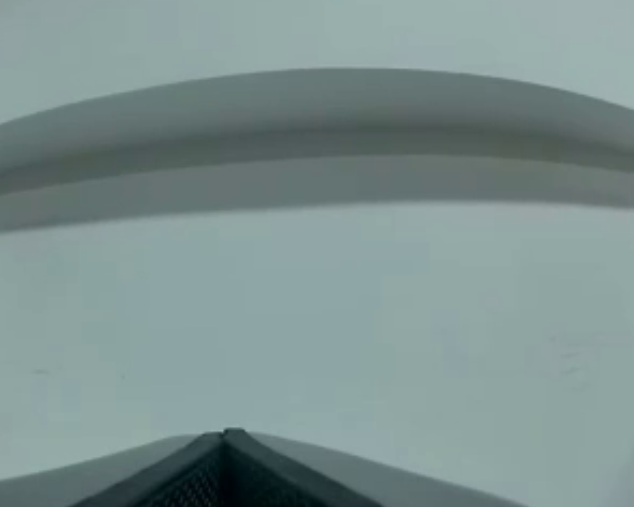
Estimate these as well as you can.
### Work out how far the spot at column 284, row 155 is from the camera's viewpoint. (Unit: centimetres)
58.2 cm, roughly.

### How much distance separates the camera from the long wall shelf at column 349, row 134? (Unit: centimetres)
The depth is 61.0 cm.

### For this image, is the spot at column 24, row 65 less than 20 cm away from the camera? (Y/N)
N

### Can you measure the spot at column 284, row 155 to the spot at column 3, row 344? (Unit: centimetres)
roughly 66.3 cm

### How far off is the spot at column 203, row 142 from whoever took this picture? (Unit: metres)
Its depth is about 0.567 m.

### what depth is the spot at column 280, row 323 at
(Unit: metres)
About 0.515 m from the camera.

